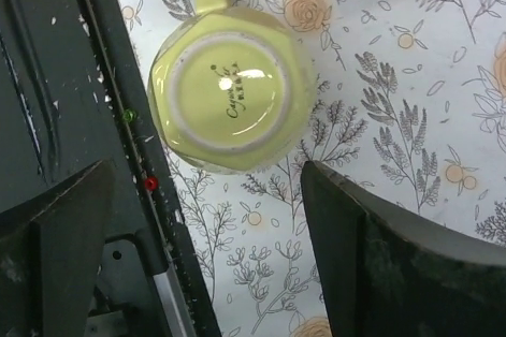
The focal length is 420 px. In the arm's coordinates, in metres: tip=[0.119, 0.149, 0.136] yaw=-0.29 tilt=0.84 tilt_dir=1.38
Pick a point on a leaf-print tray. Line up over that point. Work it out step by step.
Leaf-print tray: pixel (423, 38)
Spot straight below the gripper: (209, 165)
Gap right in the picture: about 0.123 m
Gap up in the picture: about 0.065 m
Picture right, in the arm's axes = (cos(yaw), sin(yaw)) = (cos(-0.29), sin(-0.29)) = (0.958, -0.286)
Picture up, in the arm's axes = (-sin(yaw), cos(yaw)) = (0.286, 0.958)
Move = gap right * picture right + gap up * picture up = 0.123 * (0.958, -0.286) + 0.065 * (0.286, 0.958) = (0.136, 0.027) m
Target = tip + move = (0.119, 0.149) + (0.136, 0.027) = (0.255, 0.176) m
Distance to move = sqrt(0.136^2 + 0.027^2) = 0.139 m
Lined up before the move (within 0.02 m)? 0.139 >= 0.02, so no
